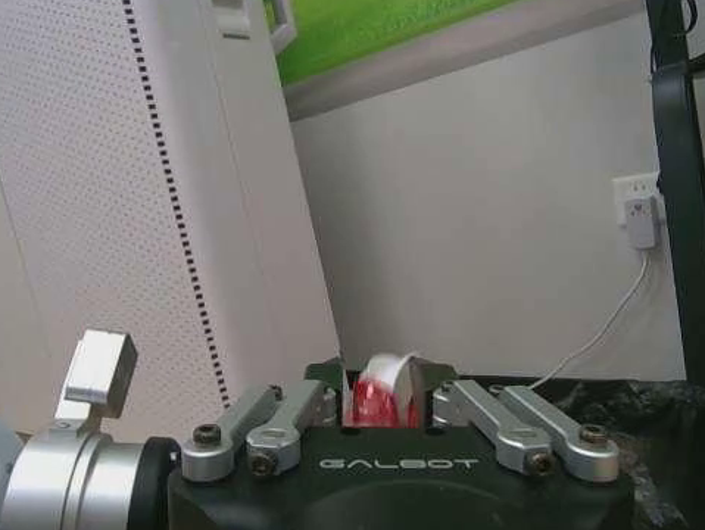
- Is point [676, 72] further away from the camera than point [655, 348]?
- No.
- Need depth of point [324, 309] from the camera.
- 109.0cm.
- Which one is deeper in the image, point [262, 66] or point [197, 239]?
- Point [262, 66].
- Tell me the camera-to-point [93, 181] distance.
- 96.0cm.
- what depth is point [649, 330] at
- 101.7cm.
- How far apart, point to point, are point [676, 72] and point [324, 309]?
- 67.8cm.
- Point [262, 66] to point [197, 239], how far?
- 34.6cm.
